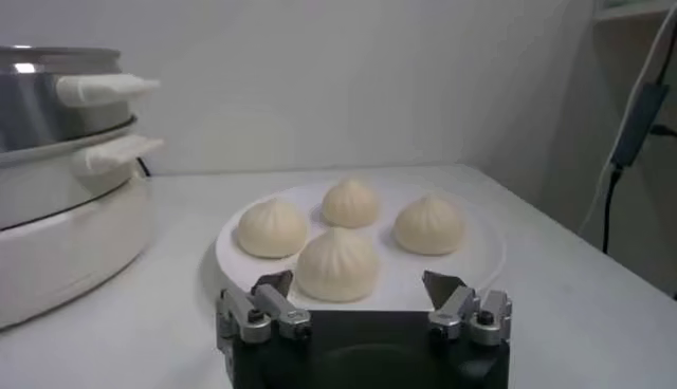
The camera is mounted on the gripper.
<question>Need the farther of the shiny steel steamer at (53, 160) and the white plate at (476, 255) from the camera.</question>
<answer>The white plate</answer>
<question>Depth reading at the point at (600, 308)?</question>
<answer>33.7 centimetres</answer>
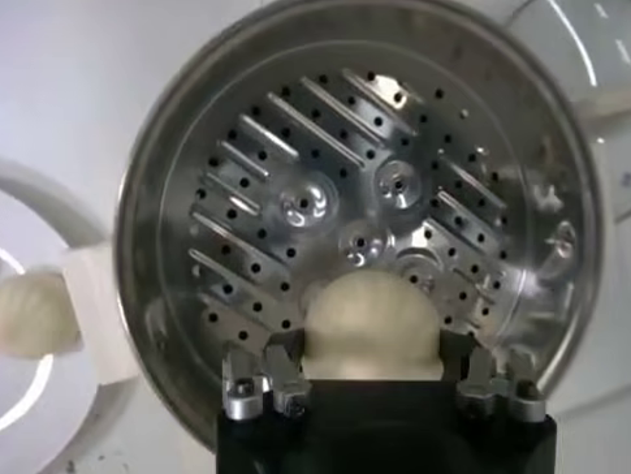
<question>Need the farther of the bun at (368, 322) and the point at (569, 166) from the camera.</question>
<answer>The point at (569, 166)</answer>
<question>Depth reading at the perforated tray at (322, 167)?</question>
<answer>29.1 centimetres</answer>
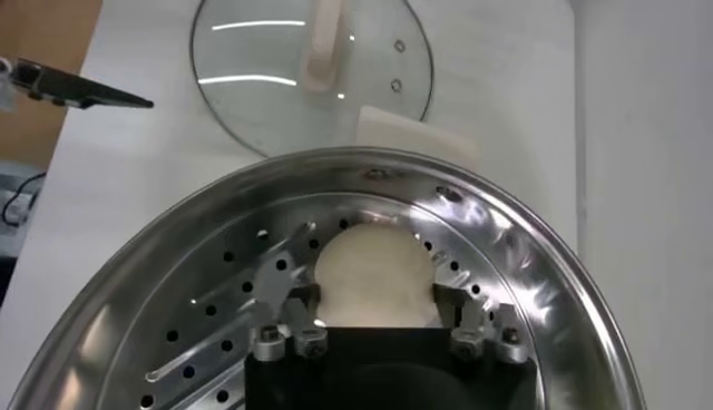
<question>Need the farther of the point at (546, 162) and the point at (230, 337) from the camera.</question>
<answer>The point at (546, 162)</answer>
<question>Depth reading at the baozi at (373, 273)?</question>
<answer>23.5 centimetres</answer>
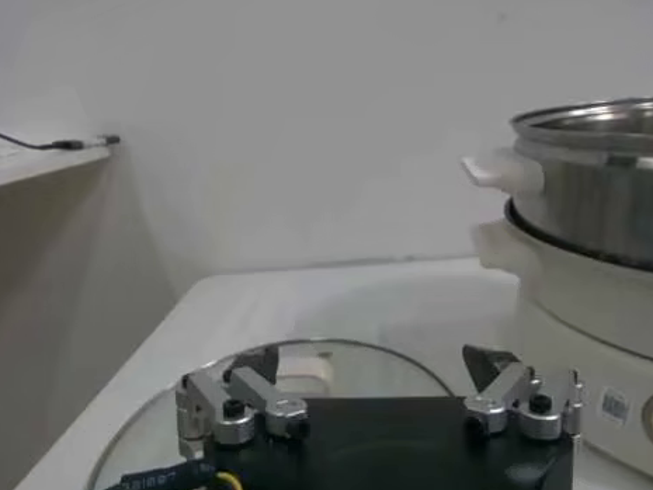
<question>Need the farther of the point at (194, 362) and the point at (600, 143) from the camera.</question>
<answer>The point at (194, 362)</answer>
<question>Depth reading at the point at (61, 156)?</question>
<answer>60.4 centimetres</answer>
